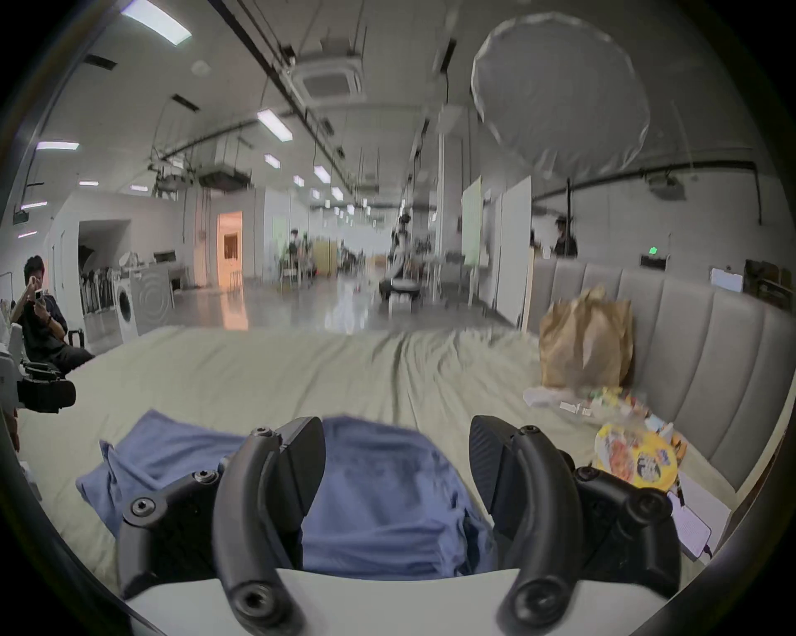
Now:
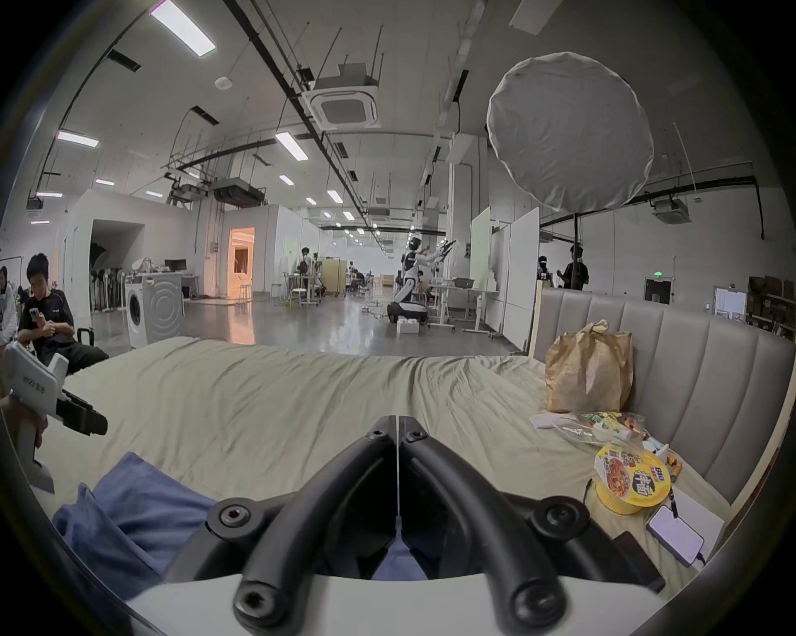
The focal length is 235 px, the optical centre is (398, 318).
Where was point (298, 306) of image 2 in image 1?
[290, 289]
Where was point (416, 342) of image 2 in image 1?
[409, 320]
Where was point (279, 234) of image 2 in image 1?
[267, 217]
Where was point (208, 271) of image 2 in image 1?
[197, 260]
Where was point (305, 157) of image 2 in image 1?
[289, 136]
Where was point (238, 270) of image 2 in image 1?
[228, 257]
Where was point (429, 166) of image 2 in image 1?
[418, 139]
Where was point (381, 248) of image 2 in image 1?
[372, 225]
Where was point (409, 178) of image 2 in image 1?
[398, 152]
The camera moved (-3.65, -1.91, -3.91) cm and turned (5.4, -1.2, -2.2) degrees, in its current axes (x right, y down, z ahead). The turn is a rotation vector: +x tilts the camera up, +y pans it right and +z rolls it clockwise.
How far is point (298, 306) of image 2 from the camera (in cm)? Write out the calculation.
Same point in image 1: (290, 289)
Lens distortion: too large to triangulate
Depth ≈ 541.3 cm
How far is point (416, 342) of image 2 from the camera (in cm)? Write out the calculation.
Same point in image 1: (409, 320)
Lens distortion: small
Without the rotation = (409, 320) rotated by (-5.4, 1.2, 2.2) degrees = (414, 343)
Parallax in x = 414 − 416 = -2 px, too small to triangulate
Depth ≈ 310.8 cm
